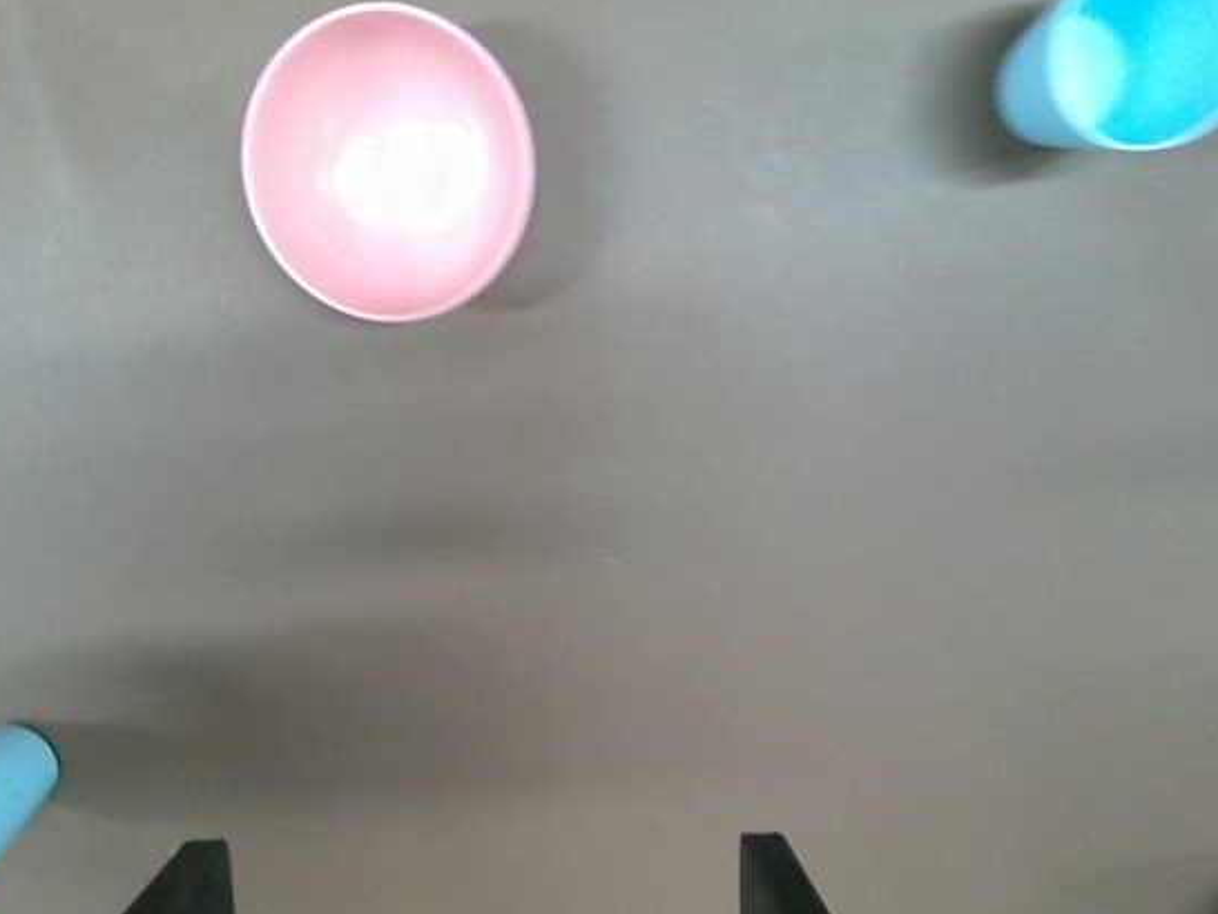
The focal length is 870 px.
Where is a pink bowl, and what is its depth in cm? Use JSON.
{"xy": [387, 163], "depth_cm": 42.6}
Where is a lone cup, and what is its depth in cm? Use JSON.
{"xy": [1123, 65], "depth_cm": 38.5}
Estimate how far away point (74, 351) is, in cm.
49.0
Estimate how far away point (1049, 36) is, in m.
0.344
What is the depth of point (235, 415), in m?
0.492
